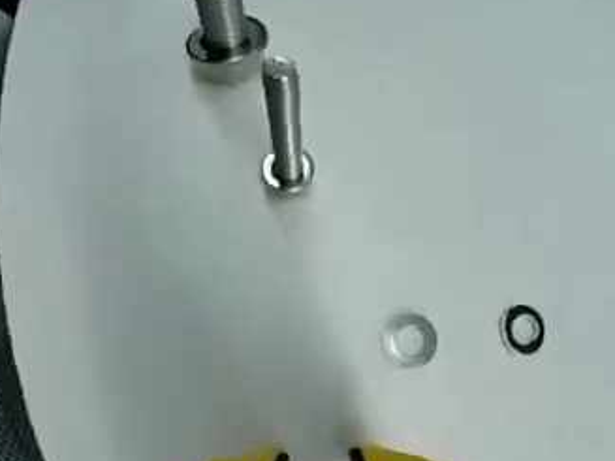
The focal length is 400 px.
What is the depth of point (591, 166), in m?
0.15
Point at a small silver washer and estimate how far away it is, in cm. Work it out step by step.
Pixel: (409, 335)
Edge pixels: (410, 313), (410, 367)
Span in the image = 367 - 313 = 54 px
True span ≈ 1.9 cm
Distance from the camera = focal length × true span / span in the image = 400 × 1.9 / 54 = 14.1 cm
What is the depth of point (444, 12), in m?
0.18
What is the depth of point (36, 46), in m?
0.19
